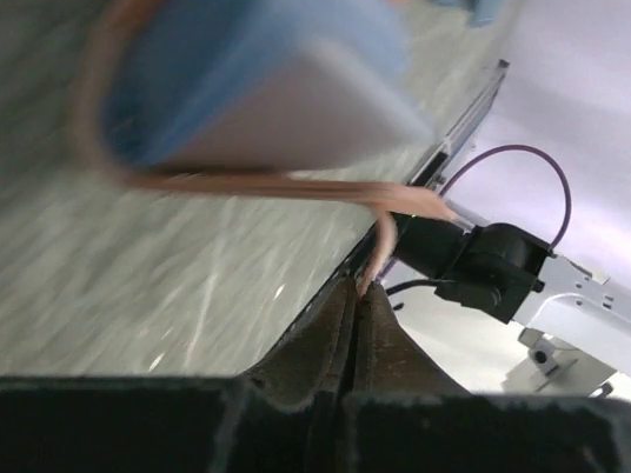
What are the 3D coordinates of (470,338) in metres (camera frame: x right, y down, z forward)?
(0.441, 0.290, 1.403)

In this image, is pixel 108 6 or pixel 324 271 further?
pixel 324 271

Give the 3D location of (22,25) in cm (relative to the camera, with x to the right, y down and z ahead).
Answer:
(-5.3, -3.9, 10.0)

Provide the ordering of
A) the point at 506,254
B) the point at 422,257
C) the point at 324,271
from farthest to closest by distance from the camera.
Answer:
1. the point at 422,257
2. the point at 506,254
3. the point at 324,271

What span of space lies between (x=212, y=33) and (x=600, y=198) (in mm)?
719

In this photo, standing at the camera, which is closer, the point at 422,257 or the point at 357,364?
the point at 357,364

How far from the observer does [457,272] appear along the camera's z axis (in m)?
0.476

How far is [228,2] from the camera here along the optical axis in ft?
0.338

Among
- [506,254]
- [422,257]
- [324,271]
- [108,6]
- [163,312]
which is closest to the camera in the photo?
[108,6]

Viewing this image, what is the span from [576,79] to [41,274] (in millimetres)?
635

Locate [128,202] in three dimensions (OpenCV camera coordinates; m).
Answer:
(-0.053, -0.010, 0.154)

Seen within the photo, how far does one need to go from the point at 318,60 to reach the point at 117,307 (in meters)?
0.115

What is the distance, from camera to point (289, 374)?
0.267ft

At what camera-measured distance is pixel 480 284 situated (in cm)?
45.5

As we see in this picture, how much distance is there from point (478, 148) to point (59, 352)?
27.53 inches

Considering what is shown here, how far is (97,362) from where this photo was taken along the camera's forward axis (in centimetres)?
18.7

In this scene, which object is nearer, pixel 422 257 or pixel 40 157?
pixel 40 157

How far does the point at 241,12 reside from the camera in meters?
0.101

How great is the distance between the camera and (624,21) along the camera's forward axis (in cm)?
51.7

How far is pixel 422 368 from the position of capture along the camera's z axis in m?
0.081

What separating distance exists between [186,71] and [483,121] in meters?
0.672

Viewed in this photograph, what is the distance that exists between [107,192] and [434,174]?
442 millimetres

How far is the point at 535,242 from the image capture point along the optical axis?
0.467 meters
